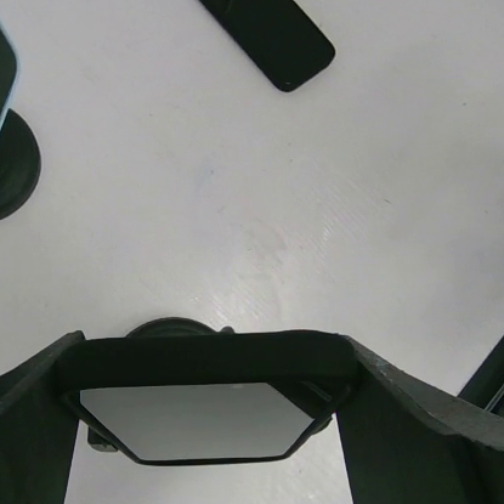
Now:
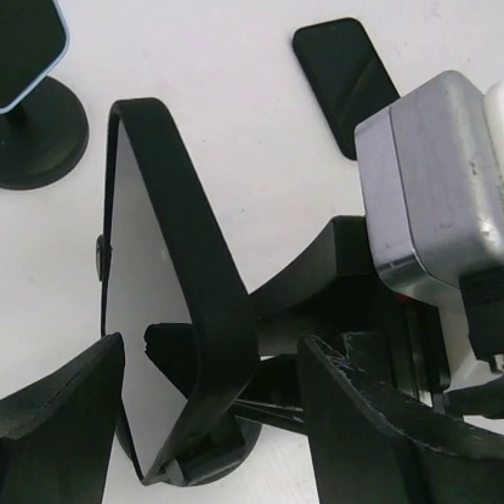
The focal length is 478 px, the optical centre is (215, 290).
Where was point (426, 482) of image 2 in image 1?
on the gripper
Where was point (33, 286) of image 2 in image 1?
[50, 311]
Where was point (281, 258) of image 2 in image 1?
[262, 204]
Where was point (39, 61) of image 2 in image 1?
[1, 92]
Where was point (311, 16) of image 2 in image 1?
out of view
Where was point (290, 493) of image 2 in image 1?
hidden
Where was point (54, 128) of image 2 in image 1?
[2, 149]
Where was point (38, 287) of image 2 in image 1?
[55, 310]
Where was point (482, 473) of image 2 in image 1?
on the gripper
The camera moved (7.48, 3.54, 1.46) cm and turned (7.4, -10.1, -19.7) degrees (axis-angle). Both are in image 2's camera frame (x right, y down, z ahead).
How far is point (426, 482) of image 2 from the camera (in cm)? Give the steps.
Match in image 1: it moves with the camera, so can't triangulate
Depth by eye: about 6.0 cm
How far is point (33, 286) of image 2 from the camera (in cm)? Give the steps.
Match in image 1: (50, 311)
Lens distortion: small
Corrected for the turn = (50, 311) rotated by (-7.4, 10.1, 19.7) degrees = (130, 329)
Shift in x = 130 - 33 = 97 px
Pixels from centre = 130 - 215 = -85 px
Depth = (focal length * move right - pixels from centre * move ahead) / shift = (478 * 7.48 - (-85) * 1.46) / 97 = (3575.44 - (-124.1)) / 97 = 3699.54 / 97 = 38.1 cm
